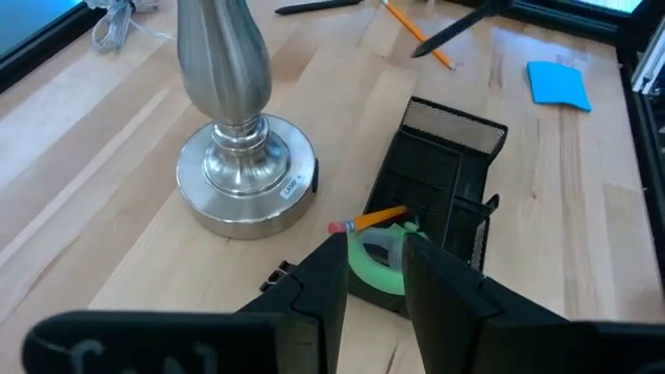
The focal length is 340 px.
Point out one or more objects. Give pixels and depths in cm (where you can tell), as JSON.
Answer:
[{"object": "green tape roll", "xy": [379, 261]}, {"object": "orange pencil", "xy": [369, 220], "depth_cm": 22.0}, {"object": "small dark clip", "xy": [275, 274]}]

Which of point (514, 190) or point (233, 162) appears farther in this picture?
point (514, 190)

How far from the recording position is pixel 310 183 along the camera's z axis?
30.4 centimetres

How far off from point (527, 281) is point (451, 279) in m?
0.285

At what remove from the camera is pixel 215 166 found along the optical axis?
297mm

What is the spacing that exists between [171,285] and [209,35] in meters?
0.194

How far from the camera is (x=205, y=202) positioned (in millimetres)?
288

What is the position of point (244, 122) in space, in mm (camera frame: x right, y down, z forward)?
(-70, -53, 259)

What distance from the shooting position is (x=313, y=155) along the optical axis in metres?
0.318

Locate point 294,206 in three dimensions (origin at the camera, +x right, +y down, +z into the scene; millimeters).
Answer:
(-36, 13, 294)

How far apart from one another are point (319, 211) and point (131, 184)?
182 millimetres

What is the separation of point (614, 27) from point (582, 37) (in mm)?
45

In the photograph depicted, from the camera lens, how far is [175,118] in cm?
37.0

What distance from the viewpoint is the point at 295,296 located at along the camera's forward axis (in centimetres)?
6.5

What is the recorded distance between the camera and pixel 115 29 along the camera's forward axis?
0.429m

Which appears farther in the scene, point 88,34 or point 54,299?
point 88,34

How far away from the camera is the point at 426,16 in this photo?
20.73 inches

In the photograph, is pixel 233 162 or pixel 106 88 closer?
pixel 233 162
